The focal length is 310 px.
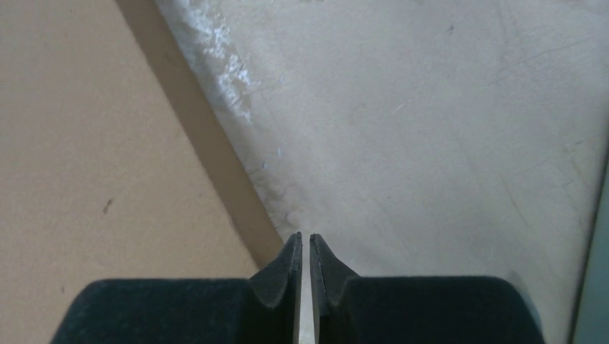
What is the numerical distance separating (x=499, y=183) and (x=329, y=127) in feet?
0.367

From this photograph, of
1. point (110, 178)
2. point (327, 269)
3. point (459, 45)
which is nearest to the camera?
point (327, 269)

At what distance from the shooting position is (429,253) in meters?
0.197

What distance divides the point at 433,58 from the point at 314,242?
0.454ft

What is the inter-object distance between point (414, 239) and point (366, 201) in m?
0.039

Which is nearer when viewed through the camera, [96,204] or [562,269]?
[96,204]

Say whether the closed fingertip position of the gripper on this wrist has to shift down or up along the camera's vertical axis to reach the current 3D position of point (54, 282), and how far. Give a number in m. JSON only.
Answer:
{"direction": "down", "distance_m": 0.021}

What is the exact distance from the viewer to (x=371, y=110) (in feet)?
0.627

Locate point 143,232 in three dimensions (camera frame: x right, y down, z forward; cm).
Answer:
(-7.2, 2.4, 13.4)

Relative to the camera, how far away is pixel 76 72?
0.424 ft

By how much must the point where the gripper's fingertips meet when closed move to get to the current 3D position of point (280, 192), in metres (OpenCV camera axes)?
(-0.017, -0.016, 0.047)

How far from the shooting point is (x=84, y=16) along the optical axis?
0.128 m

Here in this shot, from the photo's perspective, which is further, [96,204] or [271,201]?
[271,201]

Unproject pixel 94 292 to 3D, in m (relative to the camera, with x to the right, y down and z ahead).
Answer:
(-0.023, 0.013, 0.033)

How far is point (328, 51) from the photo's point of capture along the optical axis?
18.9cm

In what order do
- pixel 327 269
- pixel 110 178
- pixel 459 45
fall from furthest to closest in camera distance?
pixel 459 45
pixel 110 178
pixel 327 269

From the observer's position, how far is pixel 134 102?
0.130m

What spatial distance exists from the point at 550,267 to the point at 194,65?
0.257 m

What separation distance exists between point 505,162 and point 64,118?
0.234 metres

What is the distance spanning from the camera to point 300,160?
7.61 inches

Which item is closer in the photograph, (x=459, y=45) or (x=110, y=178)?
(x=110, y=178)

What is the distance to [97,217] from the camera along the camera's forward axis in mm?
133

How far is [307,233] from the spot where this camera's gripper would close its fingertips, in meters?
0.049

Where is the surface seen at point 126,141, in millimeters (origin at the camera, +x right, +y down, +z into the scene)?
(-78, -15, 131)

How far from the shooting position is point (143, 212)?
5.24 inches

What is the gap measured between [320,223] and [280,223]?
0.025 m

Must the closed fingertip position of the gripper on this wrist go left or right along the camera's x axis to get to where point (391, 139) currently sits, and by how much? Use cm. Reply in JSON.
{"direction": "right", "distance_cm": 5.2}
